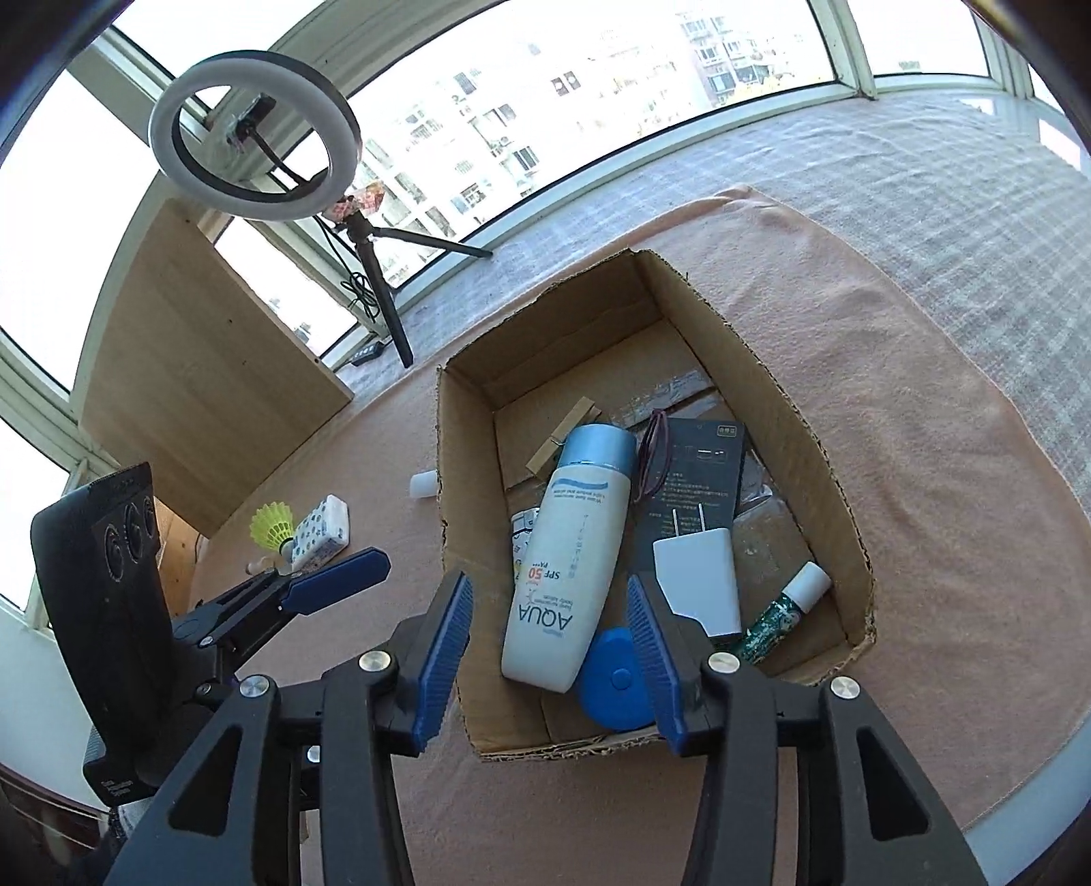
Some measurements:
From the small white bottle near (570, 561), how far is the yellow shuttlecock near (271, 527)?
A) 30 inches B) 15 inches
B)
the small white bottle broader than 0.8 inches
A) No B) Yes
B)
